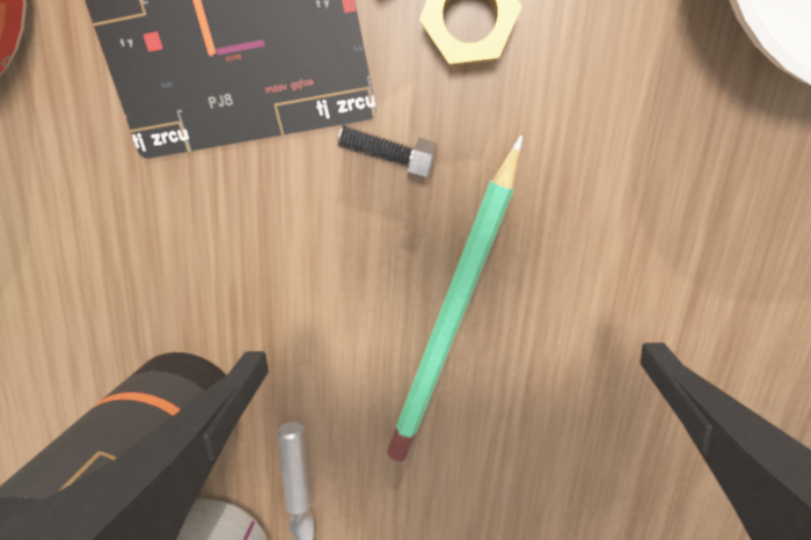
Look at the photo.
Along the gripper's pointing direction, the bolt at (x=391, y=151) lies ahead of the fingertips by 4 centimetres.
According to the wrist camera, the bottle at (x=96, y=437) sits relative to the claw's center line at 3 centimetres down.
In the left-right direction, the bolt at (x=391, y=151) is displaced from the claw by 2 centimetres to the left.
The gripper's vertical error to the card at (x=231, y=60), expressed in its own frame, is 8 centimetres up.
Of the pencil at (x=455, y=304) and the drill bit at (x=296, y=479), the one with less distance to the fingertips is the pencil.
